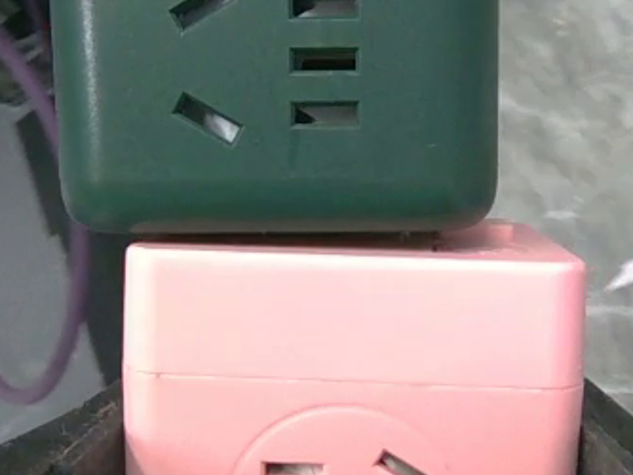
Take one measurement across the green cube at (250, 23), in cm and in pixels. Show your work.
Physical size ~ 5.4 cm
Edge pixels: (54, 23), (497, 23)
Apparent size = 497 - 54 = 443 px
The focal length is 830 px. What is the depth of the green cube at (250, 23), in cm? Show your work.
Depth = focal length * physical size / apparent size = 830 * 5.4 / 443 = 10.1 cm
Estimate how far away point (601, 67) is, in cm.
30.6
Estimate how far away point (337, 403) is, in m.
0.101
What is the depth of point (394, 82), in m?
0.098
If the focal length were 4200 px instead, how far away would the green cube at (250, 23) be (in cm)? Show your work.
Depth = focal length * physical size / apparent size = 4200 * 5.4 / 443 = 51.2 cm
